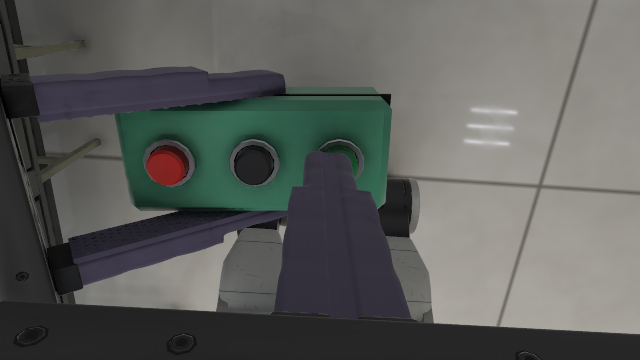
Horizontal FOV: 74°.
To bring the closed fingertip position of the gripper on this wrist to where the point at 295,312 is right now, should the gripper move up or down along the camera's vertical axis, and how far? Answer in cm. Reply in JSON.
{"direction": "down", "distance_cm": 3.2}

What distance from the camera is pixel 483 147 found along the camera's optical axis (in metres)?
1.273

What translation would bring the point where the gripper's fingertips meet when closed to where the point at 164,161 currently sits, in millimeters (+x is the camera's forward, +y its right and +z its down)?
(12, -84, -7)

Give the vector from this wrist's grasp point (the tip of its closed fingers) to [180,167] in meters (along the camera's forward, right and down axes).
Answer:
(0.013, -0.076, -0.004)

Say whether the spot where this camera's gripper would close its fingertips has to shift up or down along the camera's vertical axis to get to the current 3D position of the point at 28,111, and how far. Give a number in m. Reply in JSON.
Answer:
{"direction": "up", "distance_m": 0.026}

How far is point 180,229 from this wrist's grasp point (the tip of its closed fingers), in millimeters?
87

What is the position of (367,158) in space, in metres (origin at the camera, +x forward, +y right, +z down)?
(0.235, 0.026, -0.012)

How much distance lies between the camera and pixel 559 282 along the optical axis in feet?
4.808

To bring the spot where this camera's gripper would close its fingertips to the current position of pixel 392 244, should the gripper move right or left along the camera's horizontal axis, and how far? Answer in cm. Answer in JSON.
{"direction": "right", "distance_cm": 13.5}

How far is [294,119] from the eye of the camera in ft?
0.739

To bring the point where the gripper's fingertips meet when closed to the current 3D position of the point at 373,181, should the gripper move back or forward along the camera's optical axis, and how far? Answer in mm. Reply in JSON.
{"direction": "forward", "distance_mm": 32}

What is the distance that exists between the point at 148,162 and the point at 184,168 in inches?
0.72

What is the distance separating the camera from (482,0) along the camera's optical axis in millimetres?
1117

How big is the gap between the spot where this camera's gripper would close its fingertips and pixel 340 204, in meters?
0.060

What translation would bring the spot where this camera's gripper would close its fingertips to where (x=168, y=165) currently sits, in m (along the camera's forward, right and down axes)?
(0.013, -0.082, -0.005)

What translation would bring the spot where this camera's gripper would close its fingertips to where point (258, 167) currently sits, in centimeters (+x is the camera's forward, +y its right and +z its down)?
(1.4, -3.5, -0.4)

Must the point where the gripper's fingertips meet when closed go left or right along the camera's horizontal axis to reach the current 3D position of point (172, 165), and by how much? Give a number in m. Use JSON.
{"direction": "left", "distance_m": 0.080}

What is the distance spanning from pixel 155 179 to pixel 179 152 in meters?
0.019

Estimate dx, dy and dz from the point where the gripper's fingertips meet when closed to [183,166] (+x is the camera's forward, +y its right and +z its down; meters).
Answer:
(0.014, -0.075, -0.005)

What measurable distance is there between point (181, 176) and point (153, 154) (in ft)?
0.059
